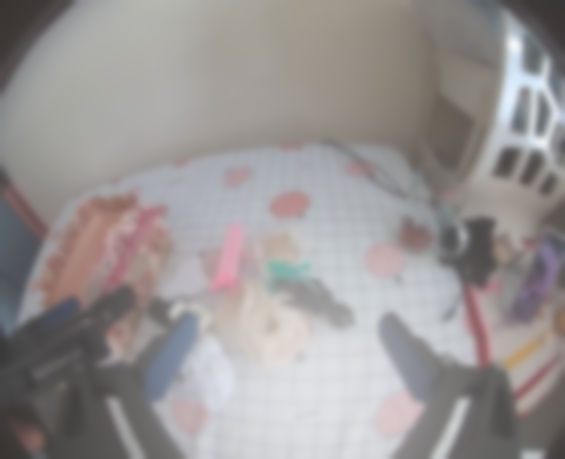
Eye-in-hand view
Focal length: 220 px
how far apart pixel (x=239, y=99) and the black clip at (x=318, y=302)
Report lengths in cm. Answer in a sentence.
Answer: Between pixel (x=239, y=99) and the black clip at (x=318, y=302), the distance is 49.3 cm.
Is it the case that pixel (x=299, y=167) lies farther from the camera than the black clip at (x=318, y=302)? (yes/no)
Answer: Yes
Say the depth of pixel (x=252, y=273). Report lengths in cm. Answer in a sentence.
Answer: Seen from the camera, pixel (x=252, y=273) lies at a depth of 27.9 cm.
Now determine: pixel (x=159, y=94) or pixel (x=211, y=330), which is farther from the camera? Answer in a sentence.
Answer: Of pixel (x=159, y=94) and pixel (x=211, y=330), the more remote from the camera is pixel (x=159, y=94).
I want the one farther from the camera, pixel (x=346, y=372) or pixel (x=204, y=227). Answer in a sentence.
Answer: Looking at pixel (x=346, y=372) and pixel (x=204, y=227), the one further back is pixel (x=204, y=227).
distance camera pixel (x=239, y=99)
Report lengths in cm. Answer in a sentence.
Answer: From the viewpoint of this photo, pixel (x=239, y=99) is 43.2 cm away.
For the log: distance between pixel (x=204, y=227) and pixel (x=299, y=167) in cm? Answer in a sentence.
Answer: Pixel (x=204, y=227) and pixel (x=299, y=167) sit about 22.8 cm from each other.
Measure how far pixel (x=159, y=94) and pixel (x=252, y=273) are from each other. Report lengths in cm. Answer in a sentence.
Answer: The actual distance between pixel (x=159, y=94) and pixel (x=252, y=273) is close to 53.5 cm.
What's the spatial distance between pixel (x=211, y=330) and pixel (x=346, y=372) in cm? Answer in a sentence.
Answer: The distance from pixel (x=211, y=330) to pixel (x=346, y=372) is 18.0 cm.
